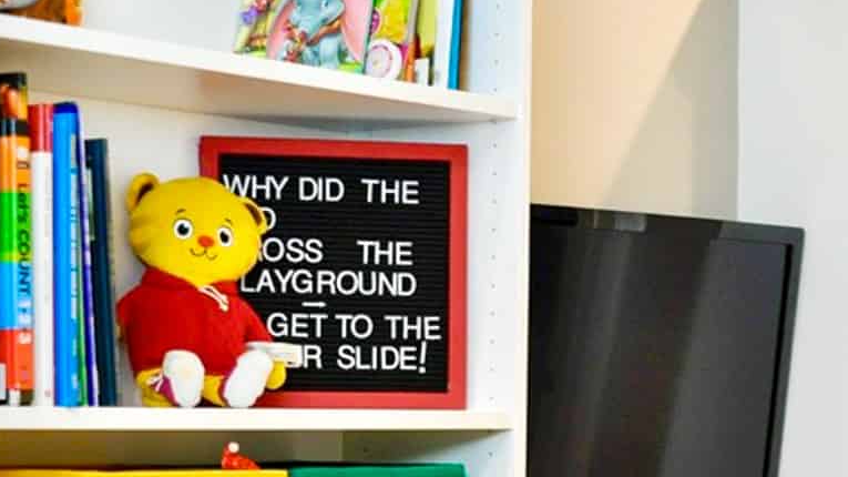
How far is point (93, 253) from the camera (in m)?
2.082
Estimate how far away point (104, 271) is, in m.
2.117
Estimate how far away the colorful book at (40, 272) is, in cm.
201.0
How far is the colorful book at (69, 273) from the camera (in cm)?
203.7
